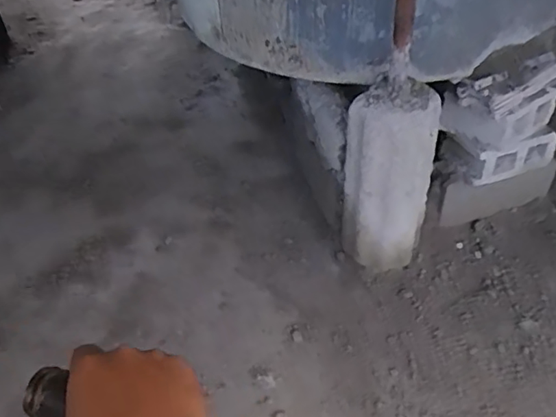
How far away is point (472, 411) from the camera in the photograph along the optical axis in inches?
53.46

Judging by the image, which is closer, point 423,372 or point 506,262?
point 423,372

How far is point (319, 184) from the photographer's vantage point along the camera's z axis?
183.8 centimetres

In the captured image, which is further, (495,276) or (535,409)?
(495,276)

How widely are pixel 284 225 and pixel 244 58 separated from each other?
1.817 ft

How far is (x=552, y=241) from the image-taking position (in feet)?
5.897

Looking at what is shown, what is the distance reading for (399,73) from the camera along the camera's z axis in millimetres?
1320

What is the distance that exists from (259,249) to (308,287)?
209 mm

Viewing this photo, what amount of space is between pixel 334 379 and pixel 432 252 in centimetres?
55.3

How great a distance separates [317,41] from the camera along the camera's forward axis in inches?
58.41

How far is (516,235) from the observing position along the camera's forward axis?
1.819 m

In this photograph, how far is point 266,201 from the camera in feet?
6.251

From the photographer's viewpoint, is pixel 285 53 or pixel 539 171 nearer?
pixel 285 53

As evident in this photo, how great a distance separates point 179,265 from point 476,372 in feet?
3.063

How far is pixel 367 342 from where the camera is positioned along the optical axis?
59.53 inches

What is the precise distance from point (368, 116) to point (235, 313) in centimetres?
68.8

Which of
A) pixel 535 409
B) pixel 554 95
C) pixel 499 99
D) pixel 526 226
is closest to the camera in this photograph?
pixel 535 409

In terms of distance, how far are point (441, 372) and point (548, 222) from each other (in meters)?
0.728

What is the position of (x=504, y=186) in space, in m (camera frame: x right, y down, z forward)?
(0.713, -0.068, 1.761)

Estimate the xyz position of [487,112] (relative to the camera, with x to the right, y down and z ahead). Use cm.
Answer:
(57.9, -26.4, 153.8)

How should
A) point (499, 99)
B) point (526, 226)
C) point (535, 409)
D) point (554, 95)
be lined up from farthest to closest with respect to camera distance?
point (526, 226) > point (554, 95) > point (499, 99) > point (535, 409)

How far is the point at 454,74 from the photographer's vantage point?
1510 millimetres

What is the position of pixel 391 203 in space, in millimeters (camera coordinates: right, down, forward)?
(302, -14, 1476)
